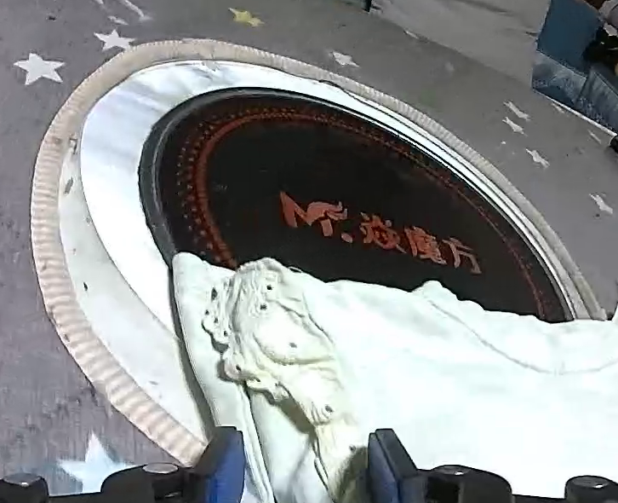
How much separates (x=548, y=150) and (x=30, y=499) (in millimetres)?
524

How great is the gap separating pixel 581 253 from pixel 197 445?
0.318 m

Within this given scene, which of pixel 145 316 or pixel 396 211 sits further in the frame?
pixel 396 211

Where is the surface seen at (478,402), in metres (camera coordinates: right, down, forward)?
(0.059, 0.052, 0.211)

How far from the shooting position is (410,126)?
0.420 metres

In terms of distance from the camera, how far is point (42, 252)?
194 mm

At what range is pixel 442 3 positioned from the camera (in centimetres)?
176.9

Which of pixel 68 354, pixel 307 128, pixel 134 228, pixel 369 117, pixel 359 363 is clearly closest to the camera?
pixel 68 354

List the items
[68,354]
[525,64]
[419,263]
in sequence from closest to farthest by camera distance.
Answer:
[68,354], [419,263], [525,64]

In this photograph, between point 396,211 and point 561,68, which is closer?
point 396,211

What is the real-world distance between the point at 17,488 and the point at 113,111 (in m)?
0.215

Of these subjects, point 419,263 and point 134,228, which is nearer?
point 134,228

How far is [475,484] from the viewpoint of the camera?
0.331 ft

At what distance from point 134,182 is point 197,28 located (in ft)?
0.560

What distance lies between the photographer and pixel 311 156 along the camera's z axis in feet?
1.071

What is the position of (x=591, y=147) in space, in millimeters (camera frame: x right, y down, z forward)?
(299, -114, 621)

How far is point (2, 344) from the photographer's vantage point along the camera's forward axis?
0.534 ft

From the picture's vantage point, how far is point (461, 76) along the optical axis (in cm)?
55.7

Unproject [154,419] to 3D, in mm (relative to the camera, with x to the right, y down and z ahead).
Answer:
(-44, 47, 170)

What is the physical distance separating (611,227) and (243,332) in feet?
1.280

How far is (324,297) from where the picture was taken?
0.209 m

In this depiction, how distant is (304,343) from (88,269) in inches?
3.01

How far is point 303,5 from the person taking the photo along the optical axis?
0.504 meters
